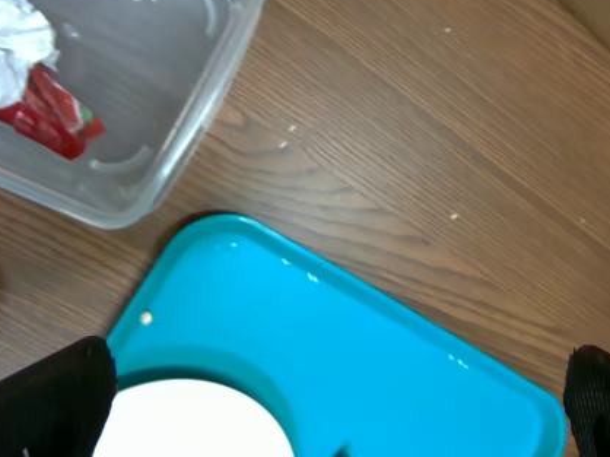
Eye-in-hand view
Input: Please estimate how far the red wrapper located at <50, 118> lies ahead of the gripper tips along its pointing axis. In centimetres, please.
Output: about 20.6 cm
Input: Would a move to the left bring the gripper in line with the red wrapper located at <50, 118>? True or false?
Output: true
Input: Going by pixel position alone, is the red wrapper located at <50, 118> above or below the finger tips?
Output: above
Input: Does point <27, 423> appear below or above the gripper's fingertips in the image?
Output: below
